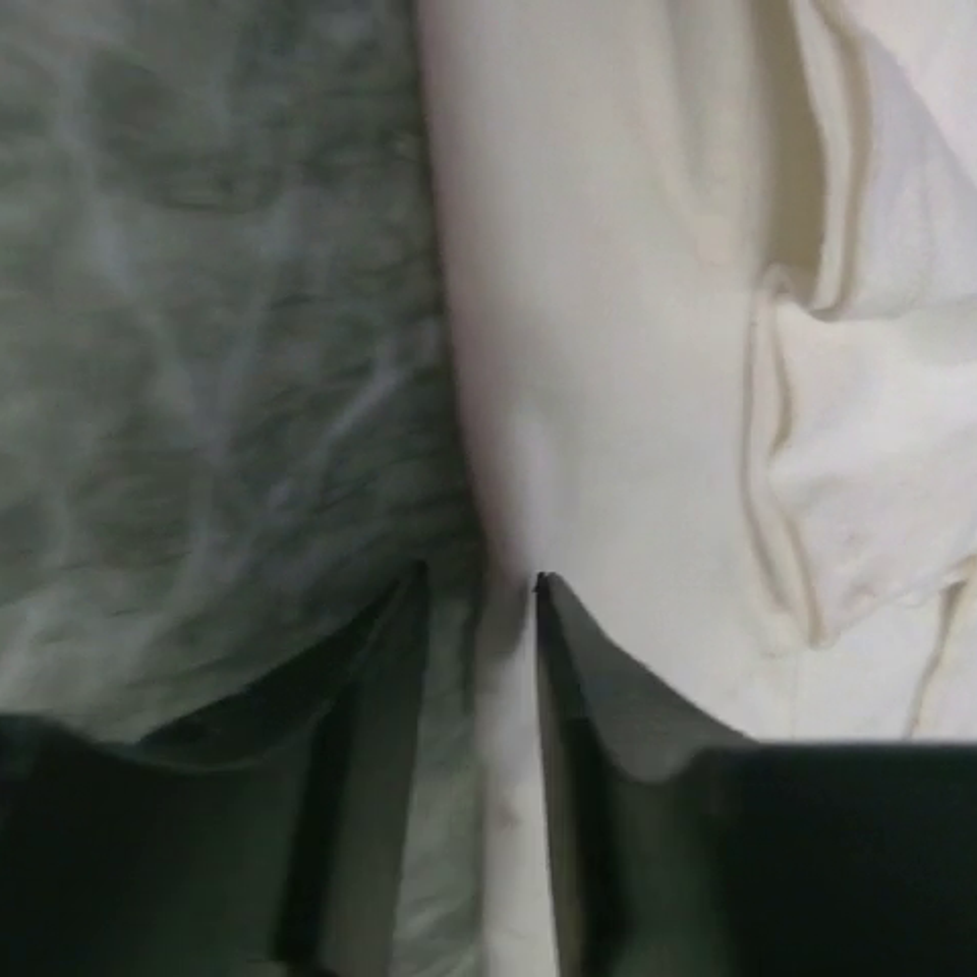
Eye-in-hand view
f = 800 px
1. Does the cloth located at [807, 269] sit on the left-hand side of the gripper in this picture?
nope
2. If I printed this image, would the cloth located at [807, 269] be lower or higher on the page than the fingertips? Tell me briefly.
In the image, the cloth located at [807, 269] appears higher than the fingertips.
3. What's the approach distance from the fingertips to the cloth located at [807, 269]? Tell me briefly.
About 52 millimetres along the axis.
